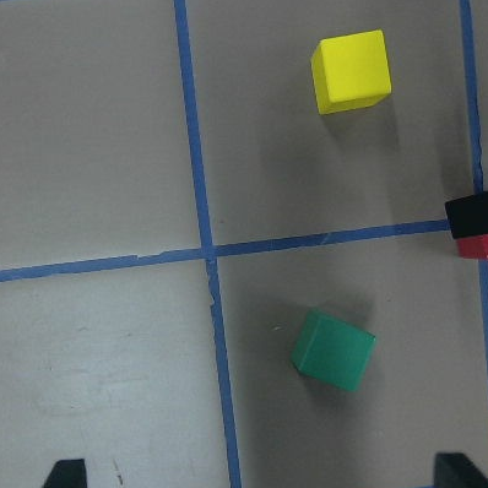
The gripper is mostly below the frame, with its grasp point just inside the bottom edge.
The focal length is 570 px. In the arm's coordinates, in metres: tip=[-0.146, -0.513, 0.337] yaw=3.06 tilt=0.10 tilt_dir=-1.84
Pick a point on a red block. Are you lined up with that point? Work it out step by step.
Red block: pixel (487, 247)
Where the gripper would land: (222, 324)
Offset right in the image: about 0.209 m
Offset up in the image: about 0.063 m
Image right, in the arm's axes = (cos(yaw), sin(yaw)) = (cos(3.06), sin(3.06)) = (-0.997, 0.082)
Image up, in the arm's axes = (-sin(yaw), cos(yaw)) = (-0.082, -0.997)
Move = offset right * image right + offset up * image up = 0.209 * (-0.997, 0.082) + 0.063 * (-0.082, -0.997) = (-0.214, -0.046) m
Target = tip + move = (-0.146, -0.513) + (-0.214, -0.046) = (-0.360, -0.559) m
Distance to move = sqrt((-0.214)^2 + (-0.046)^2) = 0.219 m
Lined up (within 0.02 m)? 0.219 >= 0.02, so no
